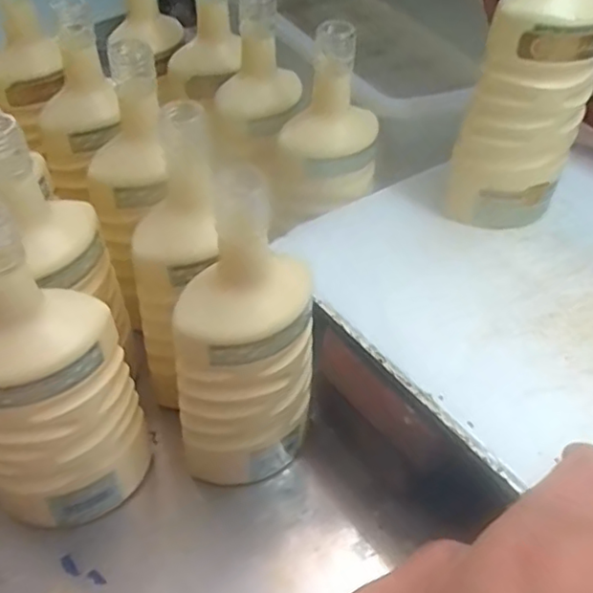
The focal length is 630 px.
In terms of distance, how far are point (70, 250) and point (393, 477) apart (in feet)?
0.921

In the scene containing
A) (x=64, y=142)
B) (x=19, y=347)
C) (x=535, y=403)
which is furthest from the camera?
(x=64, y=142)

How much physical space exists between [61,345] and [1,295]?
4.4 centimetres

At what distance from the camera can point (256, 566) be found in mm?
445

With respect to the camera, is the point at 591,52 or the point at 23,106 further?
the point at 23,106

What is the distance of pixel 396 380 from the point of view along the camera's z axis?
16.40 inches

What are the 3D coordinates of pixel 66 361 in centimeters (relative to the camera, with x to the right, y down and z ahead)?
(-12.9, 3.6, 35.6)

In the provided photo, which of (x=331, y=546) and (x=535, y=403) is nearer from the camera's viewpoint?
(x=535, y=403)

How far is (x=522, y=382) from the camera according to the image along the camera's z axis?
415mm

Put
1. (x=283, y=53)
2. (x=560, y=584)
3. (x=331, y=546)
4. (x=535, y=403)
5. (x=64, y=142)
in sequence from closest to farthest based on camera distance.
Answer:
(x=560, y=584)
(x=535, y=403)
(x=331, y=546)
(x=64, y=142)
(x=283, y=53)

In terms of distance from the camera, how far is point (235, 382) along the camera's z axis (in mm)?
399

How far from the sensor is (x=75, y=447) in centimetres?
39.9

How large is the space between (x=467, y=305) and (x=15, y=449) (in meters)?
0.315

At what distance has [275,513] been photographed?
0.472 metres

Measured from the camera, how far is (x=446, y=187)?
1.683 feet

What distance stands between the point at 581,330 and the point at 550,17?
8.39 inches

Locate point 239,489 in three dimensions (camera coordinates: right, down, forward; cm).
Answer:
(-4.4, 14.8, 48.6)

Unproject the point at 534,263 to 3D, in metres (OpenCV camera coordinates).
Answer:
(0.187, -0.026, 0.498)

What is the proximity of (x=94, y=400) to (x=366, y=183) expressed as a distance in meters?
0.295

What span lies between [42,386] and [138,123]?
0.214 m

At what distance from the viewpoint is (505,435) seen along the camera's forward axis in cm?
38.6

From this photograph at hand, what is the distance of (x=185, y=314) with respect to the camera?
1.253 feet

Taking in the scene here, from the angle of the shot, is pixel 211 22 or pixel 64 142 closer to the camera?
pixel 64 142
